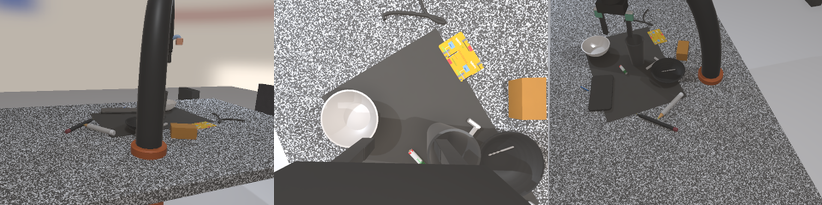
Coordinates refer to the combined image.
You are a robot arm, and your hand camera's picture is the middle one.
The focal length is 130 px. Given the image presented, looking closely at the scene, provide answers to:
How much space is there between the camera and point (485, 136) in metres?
0.268

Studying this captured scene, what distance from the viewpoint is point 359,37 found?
0.898 ft

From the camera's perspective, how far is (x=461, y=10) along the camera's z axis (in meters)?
0.268

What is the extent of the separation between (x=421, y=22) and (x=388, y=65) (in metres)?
0.108

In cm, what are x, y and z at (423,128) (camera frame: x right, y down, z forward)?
(2.6, 5.3, 27.2)

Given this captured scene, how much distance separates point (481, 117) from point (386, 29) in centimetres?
26.1

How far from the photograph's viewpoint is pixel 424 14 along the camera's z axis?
0.264 m

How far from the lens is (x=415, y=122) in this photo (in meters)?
0.272

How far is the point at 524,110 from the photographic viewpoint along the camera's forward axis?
0.765 feet

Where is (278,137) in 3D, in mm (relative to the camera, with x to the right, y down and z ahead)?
(-276, 73, 281)

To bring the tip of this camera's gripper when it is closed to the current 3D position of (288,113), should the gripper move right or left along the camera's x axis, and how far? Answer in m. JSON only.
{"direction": "left", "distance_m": 0.248}

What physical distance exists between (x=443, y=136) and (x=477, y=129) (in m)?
0.066

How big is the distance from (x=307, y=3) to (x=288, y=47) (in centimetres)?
9.9

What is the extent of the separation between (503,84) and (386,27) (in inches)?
10.28

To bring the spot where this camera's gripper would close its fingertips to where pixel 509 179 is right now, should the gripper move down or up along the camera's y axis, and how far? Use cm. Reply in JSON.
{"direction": "down", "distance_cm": 10.0}

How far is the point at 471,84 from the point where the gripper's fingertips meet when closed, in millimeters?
187

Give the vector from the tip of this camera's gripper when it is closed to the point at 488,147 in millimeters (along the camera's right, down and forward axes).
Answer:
(160, 38, 101)

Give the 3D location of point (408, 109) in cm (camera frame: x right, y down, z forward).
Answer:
(-0.5, 1.4, 27.2)

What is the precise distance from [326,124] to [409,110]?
6.12 inches

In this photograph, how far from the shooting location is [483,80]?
26.8cm

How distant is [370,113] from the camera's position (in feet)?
0.881

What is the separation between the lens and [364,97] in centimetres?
25.4
